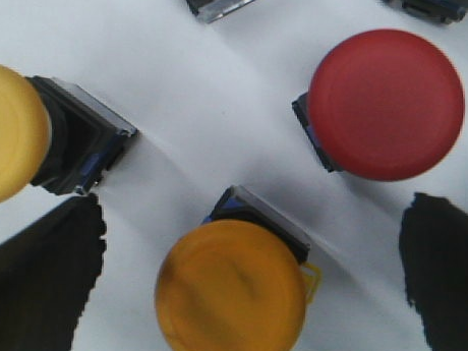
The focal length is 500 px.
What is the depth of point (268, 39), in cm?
20.2
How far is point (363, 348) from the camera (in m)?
0.19
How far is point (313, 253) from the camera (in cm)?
19.5
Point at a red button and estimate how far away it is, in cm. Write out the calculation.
Location: (386, 96)
Edges: (307, 105), (463, 105)
Span in pixels = 463 − 307 = 156 px
True span ≈ 3.7 cm
Depth = focal length × true span ÷ span in pixels = 500 × 3.7 ÷ 156 = 11.9 cm
